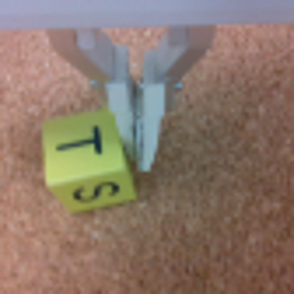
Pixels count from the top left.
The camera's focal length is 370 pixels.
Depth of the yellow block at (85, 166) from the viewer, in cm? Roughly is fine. 16 cm
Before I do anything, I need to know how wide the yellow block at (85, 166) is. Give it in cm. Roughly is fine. 3 cm
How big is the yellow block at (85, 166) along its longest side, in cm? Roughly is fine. 5 cm
